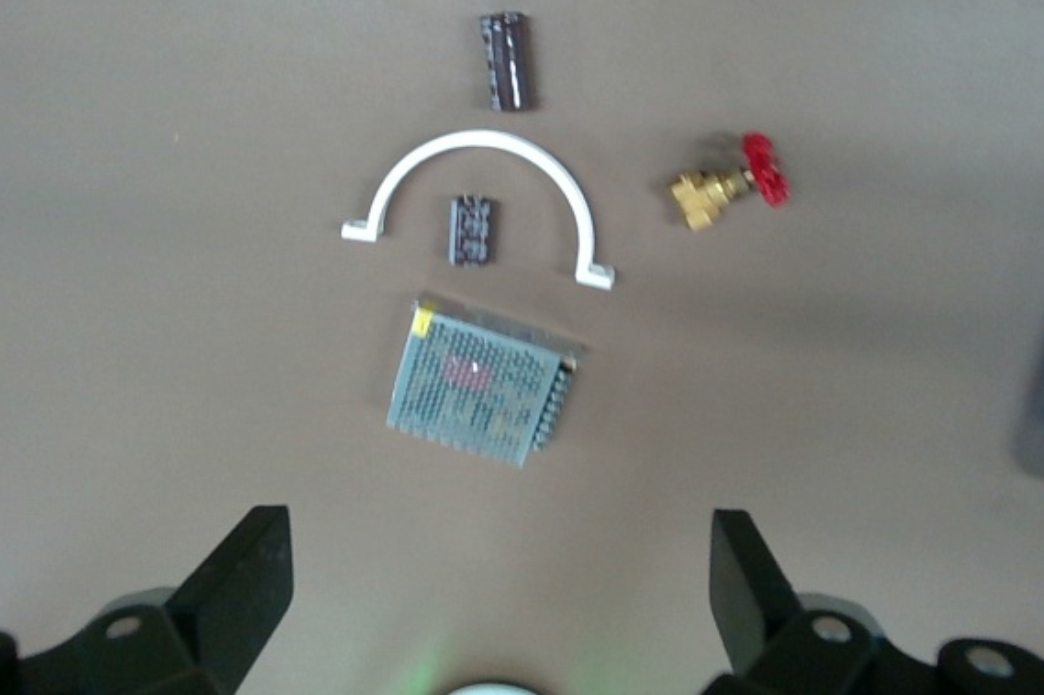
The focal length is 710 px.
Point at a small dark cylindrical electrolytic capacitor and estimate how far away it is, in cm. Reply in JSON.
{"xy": [505, 32], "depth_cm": 46.2}
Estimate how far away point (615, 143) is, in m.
0.503
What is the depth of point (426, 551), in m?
0.618
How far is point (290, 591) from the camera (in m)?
0.152
